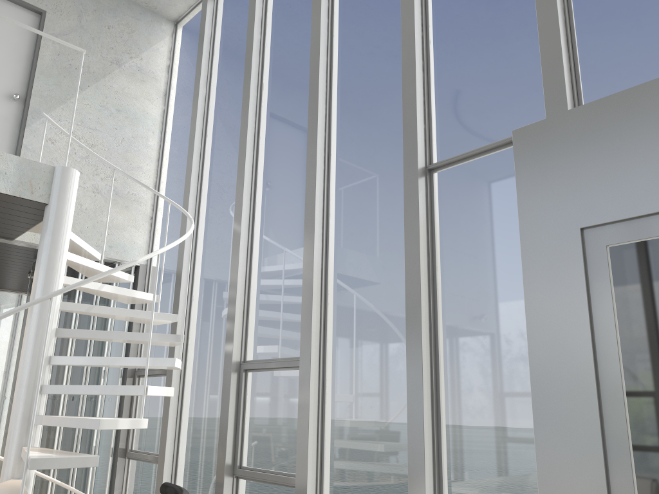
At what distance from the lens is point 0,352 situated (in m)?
7.37

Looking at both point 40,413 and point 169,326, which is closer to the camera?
point 40,413

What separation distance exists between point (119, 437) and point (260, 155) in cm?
306

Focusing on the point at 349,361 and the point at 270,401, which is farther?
the point at 270,401

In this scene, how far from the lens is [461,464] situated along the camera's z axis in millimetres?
2922

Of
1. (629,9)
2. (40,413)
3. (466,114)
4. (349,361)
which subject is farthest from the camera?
(40,413)

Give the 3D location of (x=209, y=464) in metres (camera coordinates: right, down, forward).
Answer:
(-0.95, 1.73, 4.54)

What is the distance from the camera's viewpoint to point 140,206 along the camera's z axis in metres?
6.10

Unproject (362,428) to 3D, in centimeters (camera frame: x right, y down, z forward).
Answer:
(20, 110, 345)

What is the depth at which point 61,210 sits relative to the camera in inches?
166

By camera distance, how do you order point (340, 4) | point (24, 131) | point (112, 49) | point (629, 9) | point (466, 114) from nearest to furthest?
point (629, 9)
point (466, 114)
point (340, 4)
point (24, 131)
point (112, 49)

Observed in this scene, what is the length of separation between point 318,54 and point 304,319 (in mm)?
2033

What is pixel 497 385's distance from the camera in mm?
2864

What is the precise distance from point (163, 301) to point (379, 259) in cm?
287

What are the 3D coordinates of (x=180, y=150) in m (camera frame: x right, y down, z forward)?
(-1.59, -1.03, 6.08)

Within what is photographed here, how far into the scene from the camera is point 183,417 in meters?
4.95

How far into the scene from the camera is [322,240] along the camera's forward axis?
4.02 meters

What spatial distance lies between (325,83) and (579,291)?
259cm

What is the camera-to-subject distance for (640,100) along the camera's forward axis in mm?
2517

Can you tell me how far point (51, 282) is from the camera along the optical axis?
4.09 m

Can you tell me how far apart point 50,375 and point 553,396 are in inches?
176

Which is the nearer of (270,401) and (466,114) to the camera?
(466,114)

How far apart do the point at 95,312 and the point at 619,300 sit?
355 centimetres
